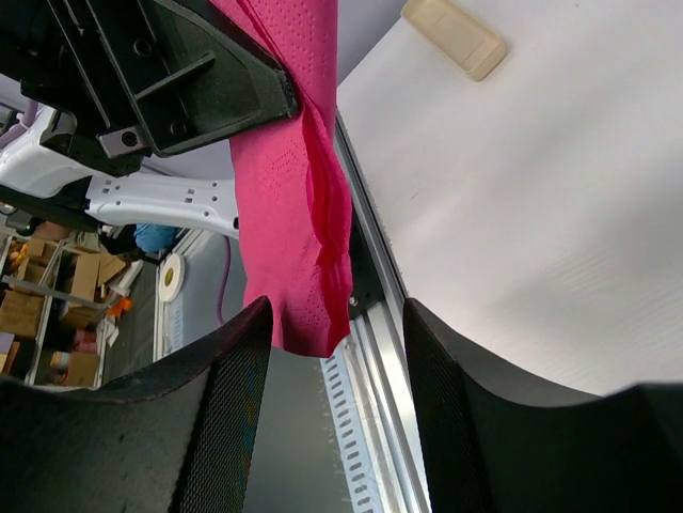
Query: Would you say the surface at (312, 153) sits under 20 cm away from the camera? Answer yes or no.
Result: Yes
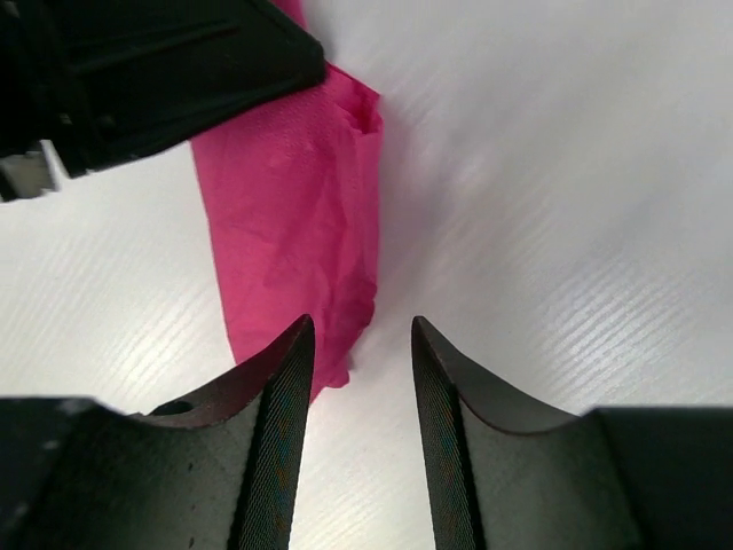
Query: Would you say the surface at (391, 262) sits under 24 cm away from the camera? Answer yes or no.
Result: Yes
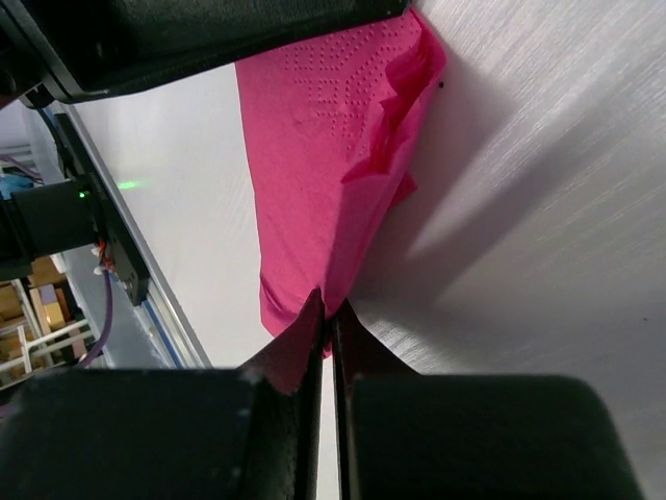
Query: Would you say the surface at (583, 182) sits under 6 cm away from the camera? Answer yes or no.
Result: No
